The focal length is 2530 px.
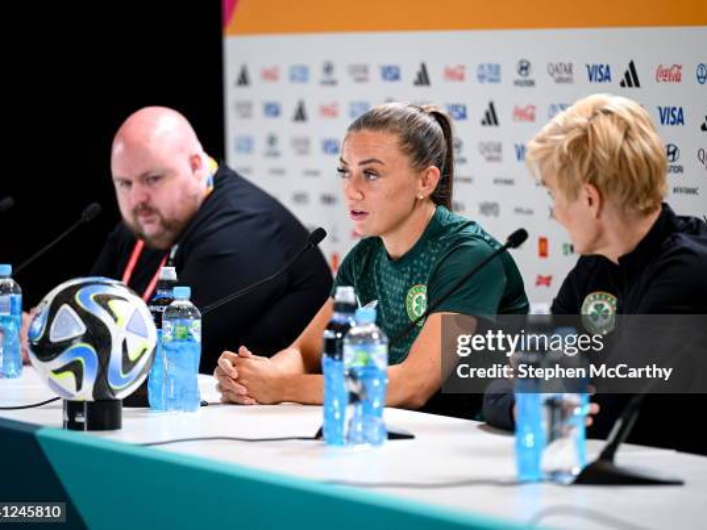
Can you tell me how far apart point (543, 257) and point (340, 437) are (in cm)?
412

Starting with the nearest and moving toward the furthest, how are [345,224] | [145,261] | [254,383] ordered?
1. [254,383]
2. [145,261]
3. [345,224]

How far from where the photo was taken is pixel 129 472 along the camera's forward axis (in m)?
4.63

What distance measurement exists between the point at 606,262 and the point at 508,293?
87cm

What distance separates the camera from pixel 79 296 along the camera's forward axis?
506 cm

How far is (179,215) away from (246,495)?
3.95m

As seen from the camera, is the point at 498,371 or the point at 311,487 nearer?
the point at 311,487

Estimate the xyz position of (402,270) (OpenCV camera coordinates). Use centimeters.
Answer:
(12, 1, 628)

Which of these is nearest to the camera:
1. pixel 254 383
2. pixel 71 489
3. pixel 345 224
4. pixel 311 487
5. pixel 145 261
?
pixel 311 487

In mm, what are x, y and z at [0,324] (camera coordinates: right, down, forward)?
(-936, 157, 6705)

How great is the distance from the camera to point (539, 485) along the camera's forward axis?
411cm

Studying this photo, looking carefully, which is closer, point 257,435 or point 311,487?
point 311,487

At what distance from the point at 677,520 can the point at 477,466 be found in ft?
2.46

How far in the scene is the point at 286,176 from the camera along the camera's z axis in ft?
34.9

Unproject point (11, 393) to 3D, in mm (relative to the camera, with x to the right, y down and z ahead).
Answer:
(-828, 312, 6115)

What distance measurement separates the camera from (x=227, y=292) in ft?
24.9

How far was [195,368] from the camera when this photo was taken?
5.68 meters

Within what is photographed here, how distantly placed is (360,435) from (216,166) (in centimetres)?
377

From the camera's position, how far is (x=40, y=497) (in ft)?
16.6

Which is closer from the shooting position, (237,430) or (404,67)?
(237,430)

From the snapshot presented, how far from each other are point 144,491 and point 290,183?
6071 mm

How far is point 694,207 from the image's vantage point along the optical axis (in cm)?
801

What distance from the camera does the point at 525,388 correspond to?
4.34m
